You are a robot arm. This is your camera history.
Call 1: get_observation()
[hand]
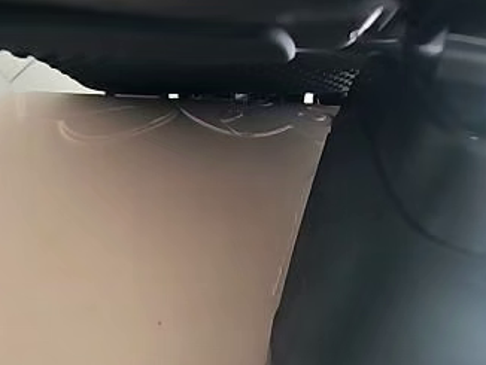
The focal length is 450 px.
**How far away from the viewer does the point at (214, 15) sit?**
Approx. 2.1 inches

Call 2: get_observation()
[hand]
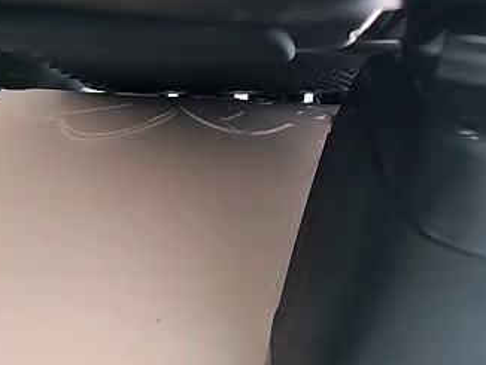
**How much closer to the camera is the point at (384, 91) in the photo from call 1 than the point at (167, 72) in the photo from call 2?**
0.9 inches

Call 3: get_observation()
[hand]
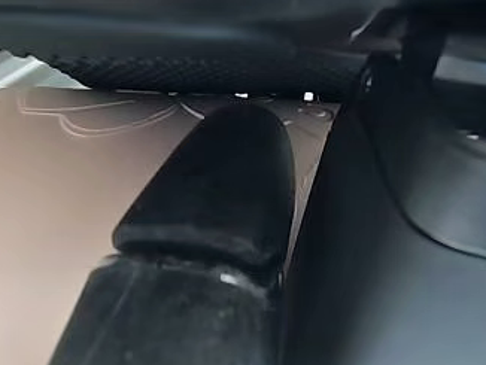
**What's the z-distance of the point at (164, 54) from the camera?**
Approx. 2.6 inches

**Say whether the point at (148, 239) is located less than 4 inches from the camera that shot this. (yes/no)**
Yes

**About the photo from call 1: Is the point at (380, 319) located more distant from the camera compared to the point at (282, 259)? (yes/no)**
No

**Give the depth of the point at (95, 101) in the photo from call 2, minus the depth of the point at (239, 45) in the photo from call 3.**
1.3 inches

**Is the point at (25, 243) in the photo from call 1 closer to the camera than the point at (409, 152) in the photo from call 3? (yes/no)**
No

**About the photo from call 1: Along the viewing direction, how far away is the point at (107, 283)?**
Approx. 3.4 inches

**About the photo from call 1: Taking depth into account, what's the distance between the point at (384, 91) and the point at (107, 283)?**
Approx. 2.4 inches

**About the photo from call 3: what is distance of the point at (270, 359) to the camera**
Approx. 2.4 inches

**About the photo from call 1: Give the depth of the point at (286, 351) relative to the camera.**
Approx. 3.1 inches

